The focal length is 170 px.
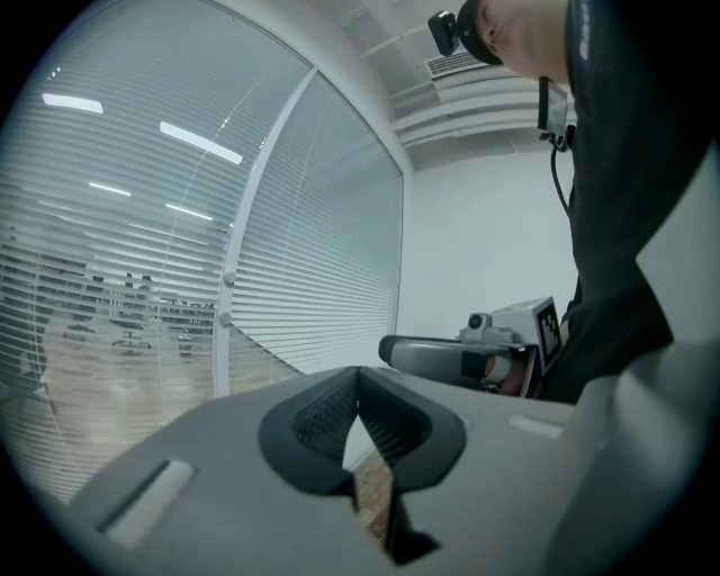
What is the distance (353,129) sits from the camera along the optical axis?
0.662 m

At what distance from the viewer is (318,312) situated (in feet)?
1.747

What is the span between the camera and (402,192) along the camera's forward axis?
1.044 m

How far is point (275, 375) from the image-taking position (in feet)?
1.309

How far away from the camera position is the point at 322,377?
3.47 inches

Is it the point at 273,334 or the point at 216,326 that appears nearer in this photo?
the point at 216,326

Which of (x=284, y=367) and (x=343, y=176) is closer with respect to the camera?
(x=284, y=367)

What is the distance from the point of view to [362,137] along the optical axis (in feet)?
2.350

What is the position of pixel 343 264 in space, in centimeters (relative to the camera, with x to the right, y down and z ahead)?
(-6.1, -7.7, 62.7)

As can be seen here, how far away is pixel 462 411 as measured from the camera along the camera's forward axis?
0.174ft

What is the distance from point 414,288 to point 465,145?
1205 millimetres

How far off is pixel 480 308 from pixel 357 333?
65.2 cm

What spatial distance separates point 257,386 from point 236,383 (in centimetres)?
5.5

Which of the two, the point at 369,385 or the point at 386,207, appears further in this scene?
the point at 386,207

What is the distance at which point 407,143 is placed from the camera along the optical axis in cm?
103.7

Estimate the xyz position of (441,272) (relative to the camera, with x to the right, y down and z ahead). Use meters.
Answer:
(0.467, -0.072, 0.916)

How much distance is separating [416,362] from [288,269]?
1.415 ft
